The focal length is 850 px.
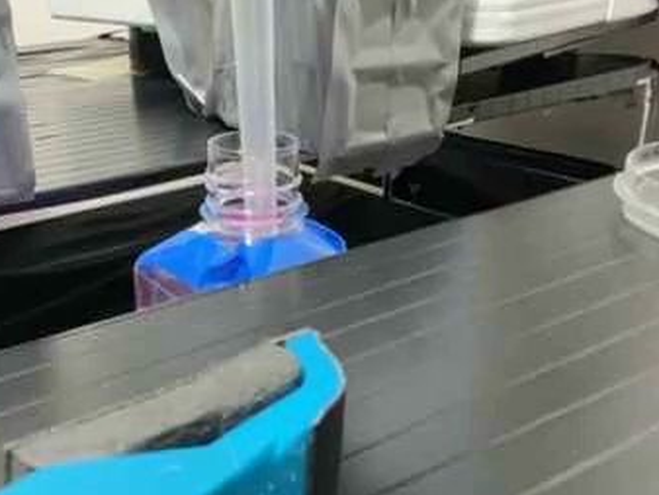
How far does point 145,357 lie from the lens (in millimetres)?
223

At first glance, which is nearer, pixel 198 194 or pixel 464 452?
pixel 464 452

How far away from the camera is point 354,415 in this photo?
0.199 meters

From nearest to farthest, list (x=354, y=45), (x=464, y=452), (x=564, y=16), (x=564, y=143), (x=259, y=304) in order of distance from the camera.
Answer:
(x=464, y=452), (x=259, y=304), (x=354, y=45), (x=564, y=16), (x=564, y=143)

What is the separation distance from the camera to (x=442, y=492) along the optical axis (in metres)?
0.174

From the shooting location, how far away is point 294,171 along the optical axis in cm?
31.0

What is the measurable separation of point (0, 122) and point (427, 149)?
0.223 meters

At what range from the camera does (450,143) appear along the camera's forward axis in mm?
795

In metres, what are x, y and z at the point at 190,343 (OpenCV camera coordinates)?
(-0.038, 0.027, 0.232)

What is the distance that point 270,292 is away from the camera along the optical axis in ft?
0.868

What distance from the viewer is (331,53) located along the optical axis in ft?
1.278

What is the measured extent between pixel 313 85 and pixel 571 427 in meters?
0.240

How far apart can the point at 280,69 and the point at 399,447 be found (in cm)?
26.3

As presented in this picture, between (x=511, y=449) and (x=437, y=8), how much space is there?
0.929 ft

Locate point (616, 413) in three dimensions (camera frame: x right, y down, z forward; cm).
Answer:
(6.4, 3.8, 20.3)

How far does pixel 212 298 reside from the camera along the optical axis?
0.260 m

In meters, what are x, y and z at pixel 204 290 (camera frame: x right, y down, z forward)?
(-0.043, 0.015, 0.293)

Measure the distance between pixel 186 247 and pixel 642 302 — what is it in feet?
0.490

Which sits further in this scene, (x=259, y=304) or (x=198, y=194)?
(x=198, y=194)

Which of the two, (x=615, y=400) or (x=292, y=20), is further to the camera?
(x=292, y=20)

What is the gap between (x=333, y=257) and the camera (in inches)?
11.51

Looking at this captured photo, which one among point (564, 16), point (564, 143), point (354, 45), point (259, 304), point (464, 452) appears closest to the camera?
point (464, 452)

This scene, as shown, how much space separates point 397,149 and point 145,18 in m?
0.241
